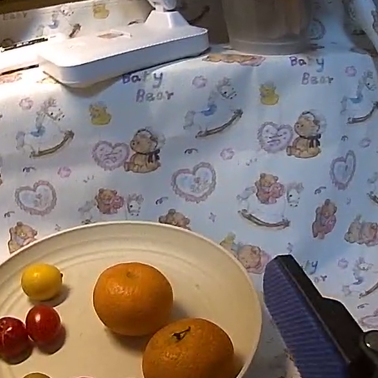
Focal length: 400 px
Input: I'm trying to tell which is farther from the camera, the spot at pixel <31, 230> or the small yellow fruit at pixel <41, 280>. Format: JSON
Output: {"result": "spot at pixel <31, 230>"}
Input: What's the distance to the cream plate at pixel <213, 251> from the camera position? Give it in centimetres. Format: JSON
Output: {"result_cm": 29}
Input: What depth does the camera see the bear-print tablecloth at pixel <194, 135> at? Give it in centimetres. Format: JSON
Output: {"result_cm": 31}
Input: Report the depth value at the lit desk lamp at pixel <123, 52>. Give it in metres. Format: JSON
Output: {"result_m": 0.27}
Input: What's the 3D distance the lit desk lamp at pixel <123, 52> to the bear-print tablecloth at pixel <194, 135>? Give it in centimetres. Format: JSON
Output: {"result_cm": 8}
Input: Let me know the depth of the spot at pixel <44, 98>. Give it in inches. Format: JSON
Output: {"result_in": 11}
